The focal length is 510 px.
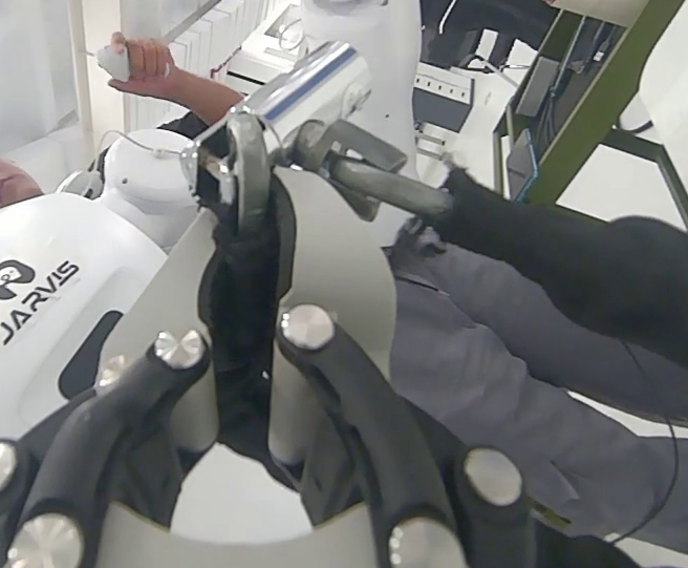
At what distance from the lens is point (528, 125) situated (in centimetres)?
102.5

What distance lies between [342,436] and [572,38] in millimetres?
1086

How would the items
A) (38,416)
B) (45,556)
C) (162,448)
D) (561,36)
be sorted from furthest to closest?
(561,36)
(38,416)
(162,448)
(45,556)

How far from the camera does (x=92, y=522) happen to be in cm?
6.0

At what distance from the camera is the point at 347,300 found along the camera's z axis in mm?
98

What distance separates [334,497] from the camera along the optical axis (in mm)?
83

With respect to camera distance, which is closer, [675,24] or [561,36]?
[675,24]

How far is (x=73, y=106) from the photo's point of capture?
4.614 m

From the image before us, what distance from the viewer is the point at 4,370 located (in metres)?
0.280

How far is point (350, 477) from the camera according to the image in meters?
0.077

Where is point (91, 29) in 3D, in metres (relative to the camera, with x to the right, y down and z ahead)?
(-2.409, -2.455, 4.277)

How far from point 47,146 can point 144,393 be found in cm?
530.4

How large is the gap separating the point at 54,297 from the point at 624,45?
74.2 cm

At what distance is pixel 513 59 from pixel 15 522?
3566mm

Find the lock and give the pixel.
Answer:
(307, 88)

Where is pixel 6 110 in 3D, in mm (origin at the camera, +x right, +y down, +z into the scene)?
(-2983, -1518, 3867)

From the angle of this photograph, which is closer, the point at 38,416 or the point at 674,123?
the point at 38,416

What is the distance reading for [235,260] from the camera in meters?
0.113
